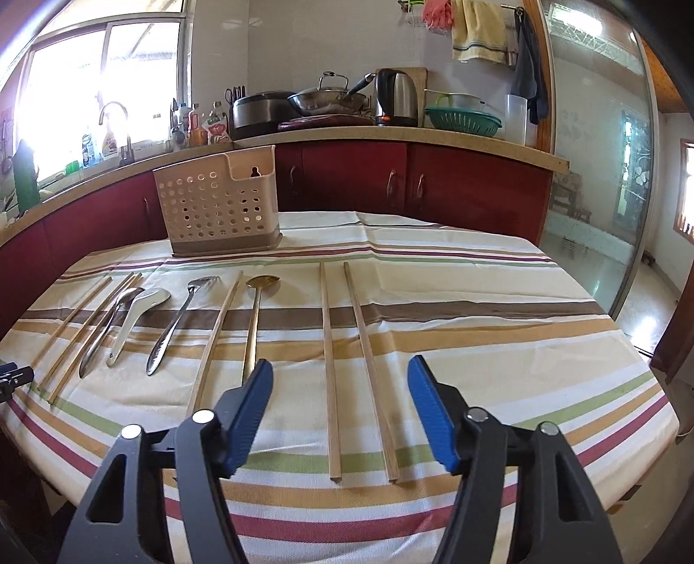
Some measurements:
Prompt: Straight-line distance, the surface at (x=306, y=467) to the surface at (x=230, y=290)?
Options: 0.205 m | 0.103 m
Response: 0.205 m

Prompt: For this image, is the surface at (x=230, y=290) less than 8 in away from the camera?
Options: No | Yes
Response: No

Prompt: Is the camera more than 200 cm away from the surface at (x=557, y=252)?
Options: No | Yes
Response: No

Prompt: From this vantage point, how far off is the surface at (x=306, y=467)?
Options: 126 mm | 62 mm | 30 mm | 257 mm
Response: 126 mm

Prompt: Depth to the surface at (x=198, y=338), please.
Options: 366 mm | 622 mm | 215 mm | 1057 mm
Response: 215 mm

